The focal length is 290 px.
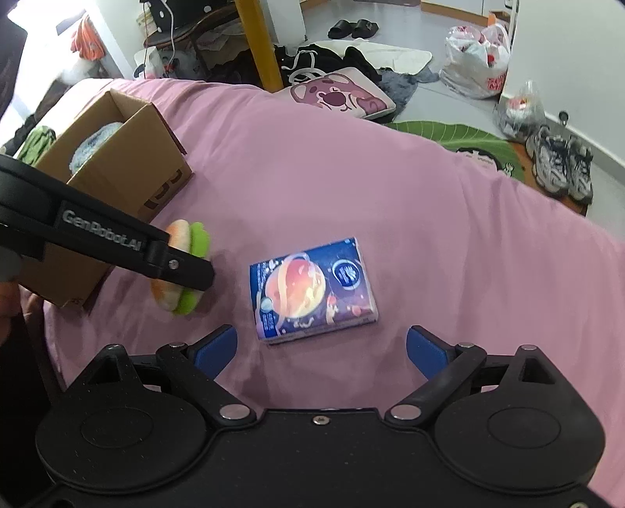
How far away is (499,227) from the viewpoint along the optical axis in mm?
190

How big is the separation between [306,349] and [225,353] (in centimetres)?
6.9

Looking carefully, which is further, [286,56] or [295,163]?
[286,56]

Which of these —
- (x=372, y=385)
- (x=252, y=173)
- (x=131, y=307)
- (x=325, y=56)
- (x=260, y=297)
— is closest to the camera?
(x=372, y=385)

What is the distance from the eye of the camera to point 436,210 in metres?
0.206

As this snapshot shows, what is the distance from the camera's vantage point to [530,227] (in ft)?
0.604

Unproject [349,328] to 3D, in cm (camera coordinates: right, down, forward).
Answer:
(1.8, 4.4, 18.0)

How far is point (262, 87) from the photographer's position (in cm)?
97.8

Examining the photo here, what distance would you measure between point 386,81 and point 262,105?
0.978 meters

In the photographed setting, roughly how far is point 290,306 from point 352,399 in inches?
2.67

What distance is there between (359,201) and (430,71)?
1244 millimetres

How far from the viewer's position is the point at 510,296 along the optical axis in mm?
166

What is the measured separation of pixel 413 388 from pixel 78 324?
301mm

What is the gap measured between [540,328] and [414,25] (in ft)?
6.760

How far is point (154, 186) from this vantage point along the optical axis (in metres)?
0.237

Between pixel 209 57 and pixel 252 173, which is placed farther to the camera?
pixel 209 57

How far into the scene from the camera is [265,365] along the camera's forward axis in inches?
6.96

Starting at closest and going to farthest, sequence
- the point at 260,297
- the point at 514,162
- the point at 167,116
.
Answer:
the point at 260,297
the point at 167,116
the point at 514,162

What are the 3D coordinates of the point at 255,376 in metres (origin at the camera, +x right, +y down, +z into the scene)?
(-0.042, 0.076, 0.174)

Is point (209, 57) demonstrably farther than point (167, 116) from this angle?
Yes

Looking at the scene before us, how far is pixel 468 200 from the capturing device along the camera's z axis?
204 millimetres

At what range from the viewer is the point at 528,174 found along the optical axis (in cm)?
74.0

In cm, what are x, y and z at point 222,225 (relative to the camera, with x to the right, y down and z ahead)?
(-8.3, -2.7, 23.5)
